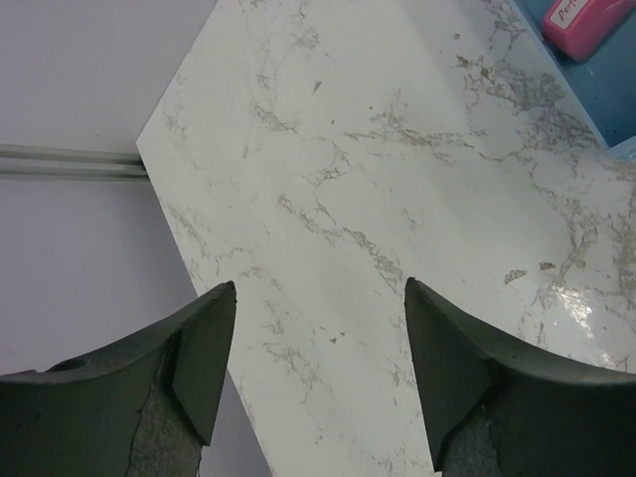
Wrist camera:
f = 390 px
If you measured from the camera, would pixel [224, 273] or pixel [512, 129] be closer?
pixel [512, 129]

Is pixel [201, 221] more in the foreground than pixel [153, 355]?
no

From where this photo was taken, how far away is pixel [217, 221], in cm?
45.6 centimeters

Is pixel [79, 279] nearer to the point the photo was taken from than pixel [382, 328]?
no

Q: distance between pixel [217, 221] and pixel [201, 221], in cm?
3.0 centimeters

